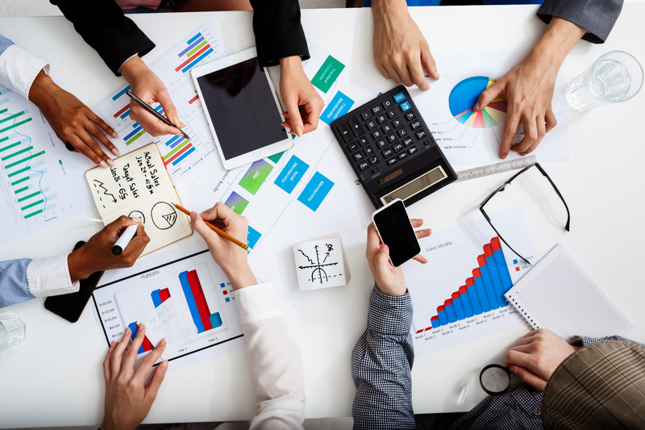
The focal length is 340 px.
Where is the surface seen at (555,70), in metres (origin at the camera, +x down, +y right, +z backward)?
(-0.39, 0.63, -0.92)

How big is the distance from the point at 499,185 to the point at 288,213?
1.95 ft

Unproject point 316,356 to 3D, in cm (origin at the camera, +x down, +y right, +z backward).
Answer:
(38, -2, -90)

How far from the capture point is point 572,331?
0.91 metres

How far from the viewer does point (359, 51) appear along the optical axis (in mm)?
959

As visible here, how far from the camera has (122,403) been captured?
85cm

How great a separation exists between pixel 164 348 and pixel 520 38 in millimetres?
1309

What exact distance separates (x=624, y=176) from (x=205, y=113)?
1170 mm

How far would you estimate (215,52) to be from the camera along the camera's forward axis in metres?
0.95

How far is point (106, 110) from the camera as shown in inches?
37.4

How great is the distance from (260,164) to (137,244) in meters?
0.37

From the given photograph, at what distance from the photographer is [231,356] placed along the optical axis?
90 centimetres

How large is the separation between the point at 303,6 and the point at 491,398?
191cm

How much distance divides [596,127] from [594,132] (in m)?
0.01

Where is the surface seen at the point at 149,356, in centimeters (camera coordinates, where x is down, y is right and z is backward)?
(37, -46, -89)

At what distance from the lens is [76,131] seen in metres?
0.89

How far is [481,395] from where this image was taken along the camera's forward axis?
2.94 ft

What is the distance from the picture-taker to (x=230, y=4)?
1.26 m
